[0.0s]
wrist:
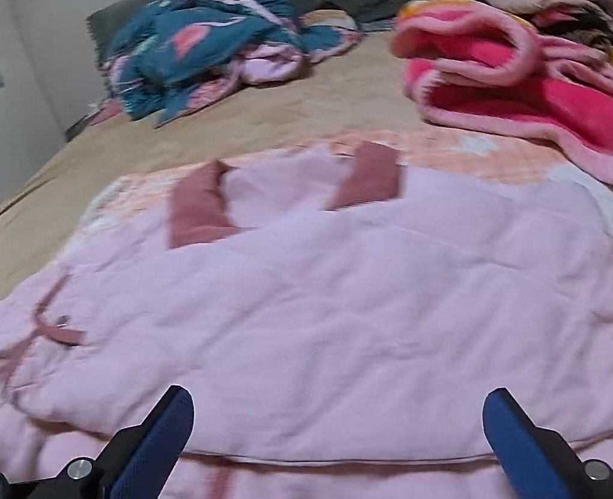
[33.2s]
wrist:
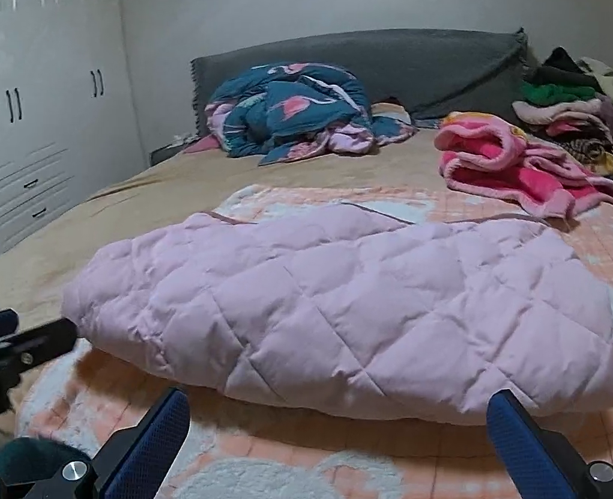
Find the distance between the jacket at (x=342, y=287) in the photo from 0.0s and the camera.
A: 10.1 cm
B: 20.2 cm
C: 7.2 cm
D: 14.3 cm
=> B
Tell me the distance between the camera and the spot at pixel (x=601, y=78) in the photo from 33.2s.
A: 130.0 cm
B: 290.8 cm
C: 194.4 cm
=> A
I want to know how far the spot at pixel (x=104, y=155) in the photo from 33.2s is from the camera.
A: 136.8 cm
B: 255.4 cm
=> B
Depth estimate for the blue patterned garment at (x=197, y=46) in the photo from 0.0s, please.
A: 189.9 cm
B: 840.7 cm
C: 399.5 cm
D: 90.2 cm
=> D
